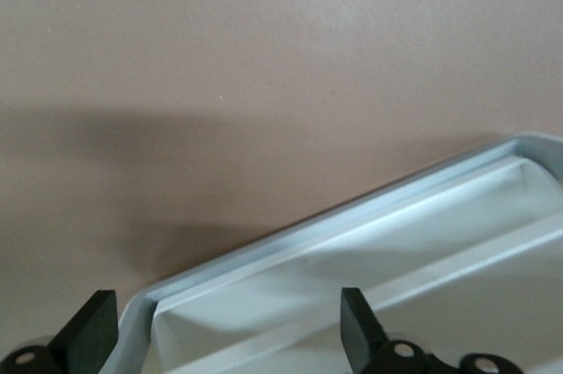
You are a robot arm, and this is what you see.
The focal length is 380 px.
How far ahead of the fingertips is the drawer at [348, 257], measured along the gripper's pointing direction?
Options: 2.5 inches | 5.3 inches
2.5 inches
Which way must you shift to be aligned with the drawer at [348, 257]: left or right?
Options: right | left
right
